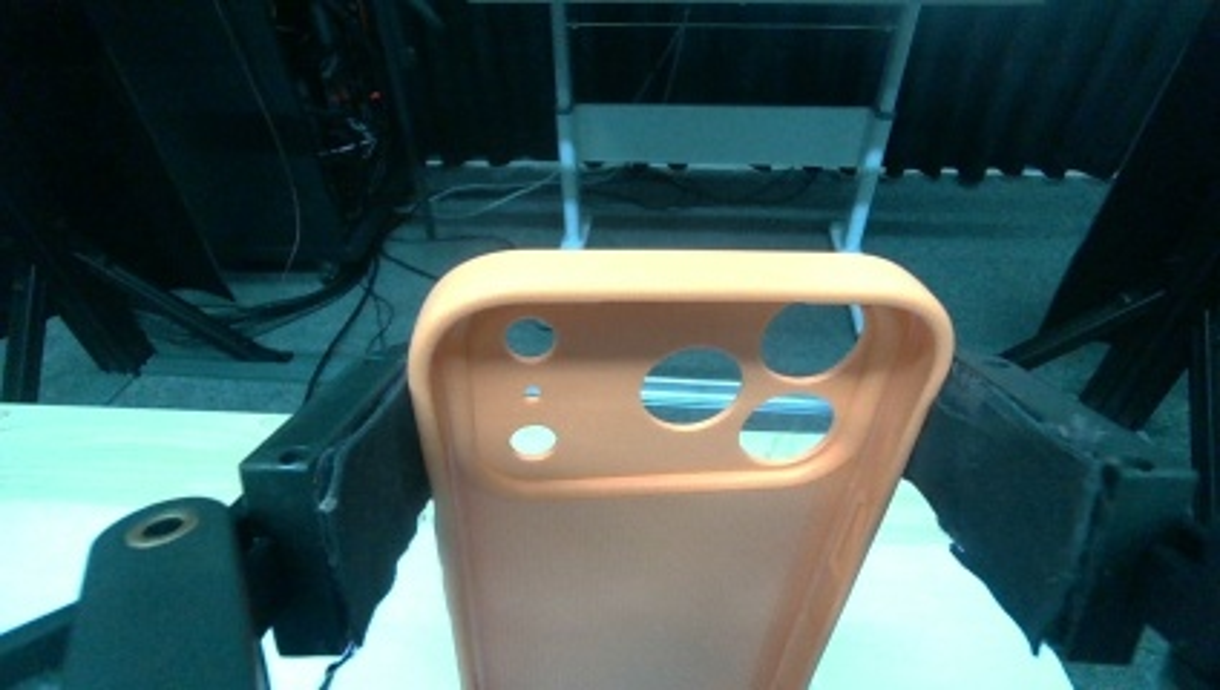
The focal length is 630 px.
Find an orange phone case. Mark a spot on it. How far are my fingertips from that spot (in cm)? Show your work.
Where the fingertips would meet: at (658, 379), depth ≈ 11.2 cm
Orange phone case: at (654, 553), depth ≈ 10.1 cm
Forward = object depth - fingertip depth = 10.1 - 11.2 = -1.1 cm
Right of the fingertips ≈ -0.1 cm
Down from the fingertips ≈ 2.8 cm
Total distance = sqrt(forward^2 + right^2 + down^2) = sqrt((-1.1)^2 + (-0.1)^2 + 2.8^2) = 3.0 cm
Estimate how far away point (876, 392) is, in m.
0.089
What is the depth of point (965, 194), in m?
1.901
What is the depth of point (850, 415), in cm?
9.2
